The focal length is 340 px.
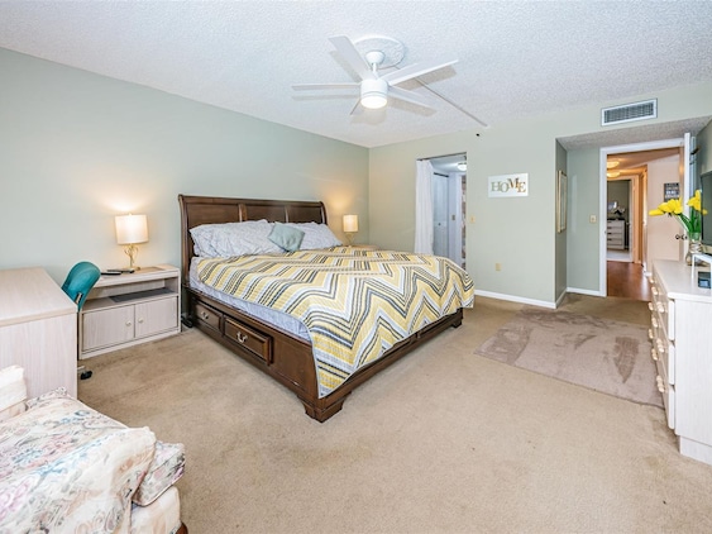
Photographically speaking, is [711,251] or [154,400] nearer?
[154,400]

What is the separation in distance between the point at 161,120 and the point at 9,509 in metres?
3.77

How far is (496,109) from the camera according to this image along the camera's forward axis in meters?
3.94

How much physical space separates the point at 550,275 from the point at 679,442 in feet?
9.50

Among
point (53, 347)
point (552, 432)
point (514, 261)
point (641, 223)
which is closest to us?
point (53, 347)

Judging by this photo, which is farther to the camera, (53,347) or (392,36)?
(392,36)

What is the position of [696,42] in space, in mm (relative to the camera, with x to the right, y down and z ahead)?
(2577, -1697, 2489)

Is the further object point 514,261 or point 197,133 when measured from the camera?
point 514,261

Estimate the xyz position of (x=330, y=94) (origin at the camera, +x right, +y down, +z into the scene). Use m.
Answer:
(-0.26, -1.80, 3.54)

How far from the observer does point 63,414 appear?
3.79 feet

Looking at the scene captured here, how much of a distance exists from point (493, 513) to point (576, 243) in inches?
195

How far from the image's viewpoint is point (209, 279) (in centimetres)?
315

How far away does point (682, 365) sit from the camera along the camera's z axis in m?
1.60

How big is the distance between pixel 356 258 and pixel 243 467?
1983 millimetres

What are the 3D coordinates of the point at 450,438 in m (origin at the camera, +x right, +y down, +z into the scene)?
(0.52, 0.94, 1.84)

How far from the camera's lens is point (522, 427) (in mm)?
1920

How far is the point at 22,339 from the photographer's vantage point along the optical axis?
56.6 inches

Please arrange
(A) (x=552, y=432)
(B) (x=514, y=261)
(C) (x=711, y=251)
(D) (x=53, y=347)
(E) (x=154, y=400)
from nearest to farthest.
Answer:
(D) (x=53, y=347) → (A) (x=552, y=432) → (E) (x=154, y=400) → (C) (x=711, y=251) → (B) (x=514, y=261)

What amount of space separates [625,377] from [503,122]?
341 cm

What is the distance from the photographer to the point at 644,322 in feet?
11.9

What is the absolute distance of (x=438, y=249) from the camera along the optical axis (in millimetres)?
6794

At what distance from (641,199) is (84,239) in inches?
393

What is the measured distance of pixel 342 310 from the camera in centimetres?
202
